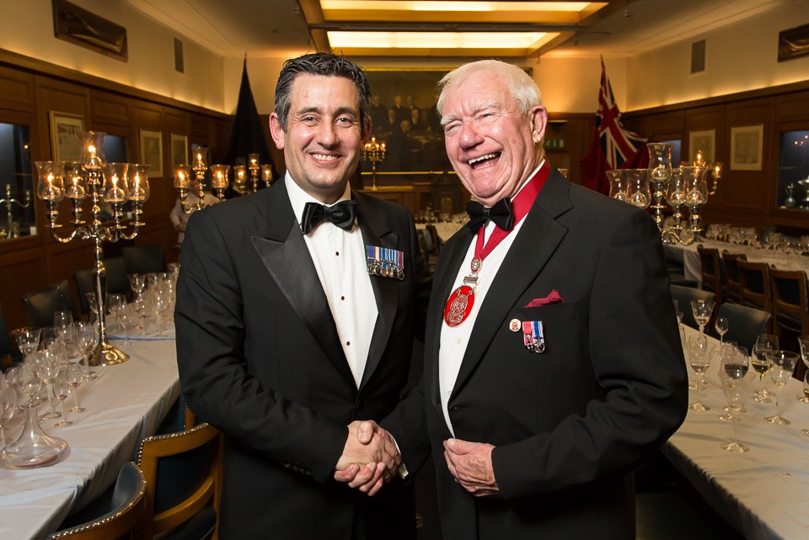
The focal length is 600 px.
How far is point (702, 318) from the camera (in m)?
3.289
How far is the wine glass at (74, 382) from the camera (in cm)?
265.8
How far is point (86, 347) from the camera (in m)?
3.162
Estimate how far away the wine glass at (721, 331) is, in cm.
318.4
